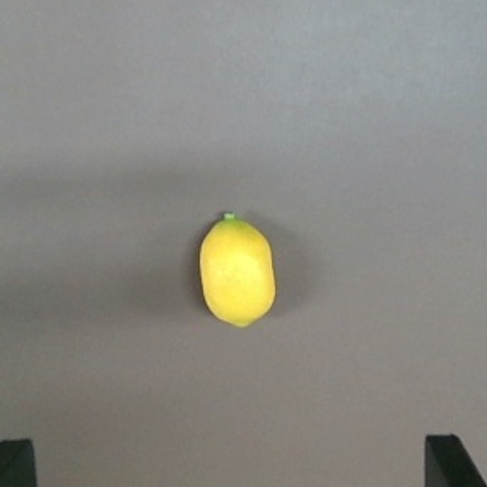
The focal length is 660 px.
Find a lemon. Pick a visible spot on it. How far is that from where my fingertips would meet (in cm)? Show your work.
Where the fingertips would meet: at (232, 445), depth ≈ 16.4 cm
Lemon: at (234, 252), depth ≈ 50.9 cm
Forward = object depth − fingertip depth = 50.9 − 16.4 = 34.5 cm
Right of the fingertips ≈ -2.1 cm
Down from the fingertips ≈ -2.3 cm
Total distance = √(forward² + right² + down²) = √(34.5² + (-2.1)² + (-2.3)²) = 34.6 cm
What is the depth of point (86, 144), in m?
0.552
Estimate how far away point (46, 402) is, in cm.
58.6
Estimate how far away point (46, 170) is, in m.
0.555
